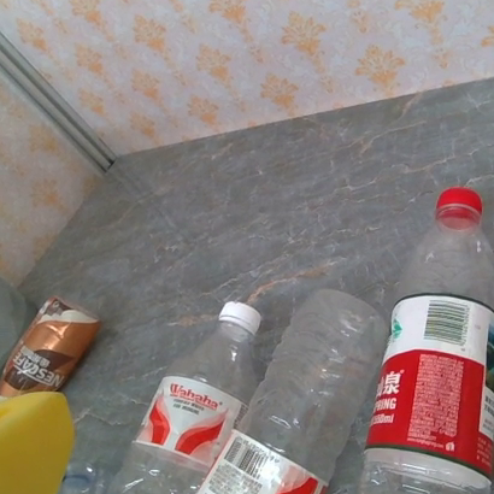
To aim the arm at the white-labelled bottle near (268, 480), jog it 2 cm to the left and 15 cm down.
For the fingertips to be even with the white-labelled bottle near (268, 480), the arm must advance 10 cm.
